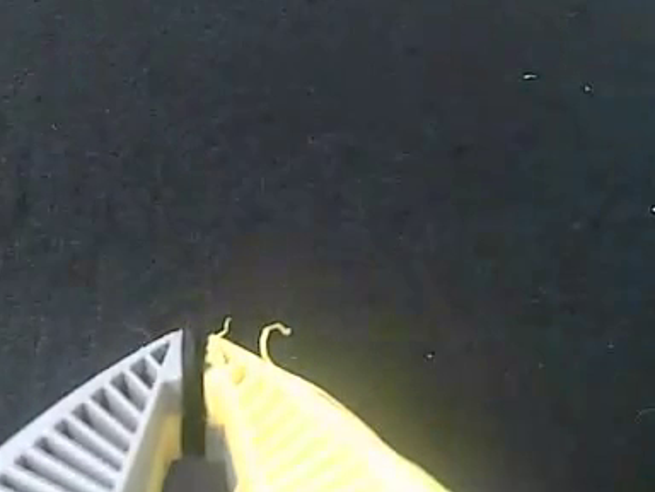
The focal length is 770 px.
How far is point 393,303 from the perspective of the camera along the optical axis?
0.770ft

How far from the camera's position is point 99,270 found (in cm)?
25.5

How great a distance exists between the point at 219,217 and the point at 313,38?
9.6cm

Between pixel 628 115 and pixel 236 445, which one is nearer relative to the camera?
pixel 236 445

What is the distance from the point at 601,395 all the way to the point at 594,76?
0.125 meters

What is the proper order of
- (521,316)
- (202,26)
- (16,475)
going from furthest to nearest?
(202,26) > (521,316) > (16,475)

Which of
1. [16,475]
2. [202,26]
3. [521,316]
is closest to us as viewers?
[16,475]

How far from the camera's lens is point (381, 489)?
0.096 m

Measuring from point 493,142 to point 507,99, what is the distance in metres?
0.022

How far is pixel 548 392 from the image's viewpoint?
210mm

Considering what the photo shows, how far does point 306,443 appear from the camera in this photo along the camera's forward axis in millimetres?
106

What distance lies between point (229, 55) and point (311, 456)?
239mm

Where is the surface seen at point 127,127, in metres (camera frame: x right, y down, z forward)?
(-0.078, -0.046, 0.294)

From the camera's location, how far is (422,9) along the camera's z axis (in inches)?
12.49

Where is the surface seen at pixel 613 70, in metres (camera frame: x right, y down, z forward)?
(0.101, -0.062, 0.280)

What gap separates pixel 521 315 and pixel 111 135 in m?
0.166

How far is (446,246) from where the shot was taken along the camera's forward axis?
0.804 feet

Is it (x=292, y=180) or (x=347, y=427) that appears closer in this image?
(x=347, y=427)

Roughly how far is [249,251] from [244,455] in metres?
0.153

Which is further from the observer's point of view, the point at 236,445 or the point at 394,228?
the point at 394,228

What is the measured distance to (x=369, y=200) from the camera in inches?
10.28

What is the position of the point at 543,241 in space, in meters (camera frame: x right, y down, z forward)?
(0.066, -0.001, 0.241)

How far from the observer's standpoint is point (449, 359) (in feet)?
0.723
